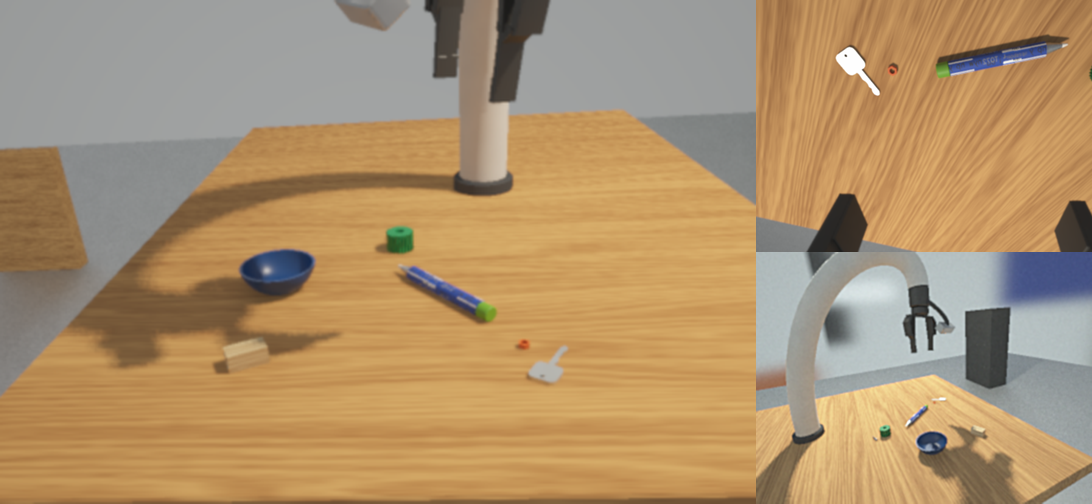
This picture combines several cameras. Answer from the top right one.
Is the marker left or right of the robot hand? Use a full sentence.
Relative to the gripper, the marker is on the right.
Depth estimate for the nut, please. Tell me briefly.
The camera is separated from the nut by 11.0in.
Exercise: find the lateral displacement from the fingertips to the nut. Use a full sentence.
The lateral offset of the nut from the gripper fingertips is 3.4in to the left.
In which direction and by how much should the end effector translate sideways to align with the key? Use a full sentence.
The side offset from the fingertips to the key works out to 4.9in to the left.
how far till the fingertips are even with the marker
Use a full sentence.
Looking down the gripper's axis, the fingertips are behind the marker by 8.3in.
